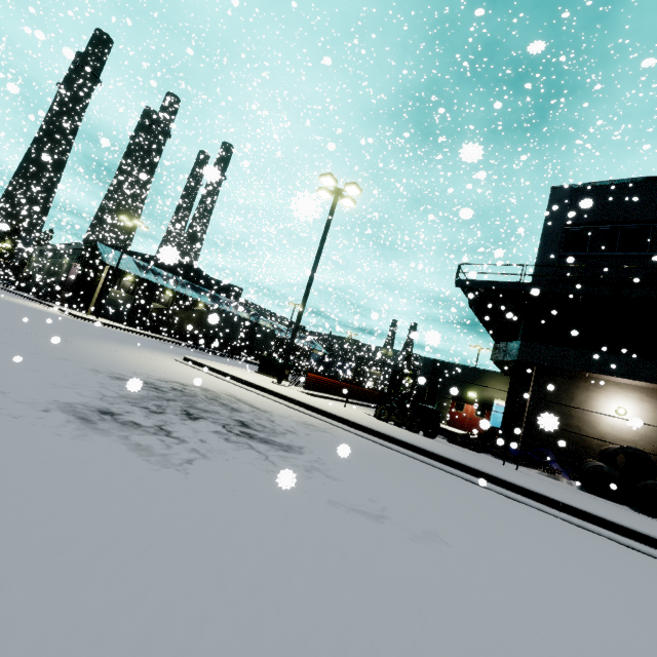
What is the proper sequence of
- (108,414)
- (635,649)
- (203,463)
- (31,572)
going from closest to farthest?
(31,572), (635,649), (203,463), (108,414)

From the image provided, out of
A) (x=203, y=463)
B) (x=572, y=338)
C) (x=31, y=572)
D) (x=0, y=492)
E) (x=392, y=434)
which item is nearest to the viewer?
(x=31, y=572)

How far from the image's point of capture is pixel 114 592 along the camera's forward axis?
162 centimetres

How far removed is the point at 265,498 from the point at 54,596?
187 cm

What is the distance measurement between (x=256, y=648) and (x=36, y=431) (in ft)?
9.90

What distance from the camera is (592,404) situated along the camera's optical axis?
15.3 metres

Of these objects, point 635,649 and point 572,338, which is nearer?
point 635,649

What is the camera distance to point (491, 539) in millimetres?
3893

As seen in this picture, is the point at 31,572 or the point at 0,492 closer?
the point at 31,572

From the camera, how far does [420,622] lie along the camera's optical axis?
2.06 metres

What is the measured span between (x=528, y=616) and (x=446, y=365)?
2646 centimetres

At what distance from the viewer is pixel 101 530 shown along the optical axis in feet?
6.72

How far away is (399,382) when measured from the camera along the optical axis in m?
14.1

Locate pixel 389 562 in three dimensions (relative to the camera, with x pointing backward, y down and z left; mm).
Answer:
(-2713, 1929, -504)

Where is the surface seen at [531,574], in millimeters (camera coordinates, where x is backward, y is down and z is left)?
(-3256, 2437, -2009)

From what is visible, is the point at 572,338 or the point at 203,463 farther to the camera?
the point at 572,338

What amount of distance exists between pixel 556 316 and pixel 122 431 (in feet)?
64.3

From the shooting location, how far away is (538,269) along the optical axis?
18062 millimetres

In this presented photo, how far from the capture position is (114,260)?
35156mm

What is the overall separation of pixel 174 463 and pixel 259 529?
1.32 metres

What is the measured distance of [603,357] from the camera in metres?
14.5

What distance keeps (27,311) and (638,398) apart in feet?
101

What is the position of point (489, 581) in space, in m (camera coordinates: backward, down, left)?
(-2.87, 2.21, -1.41)
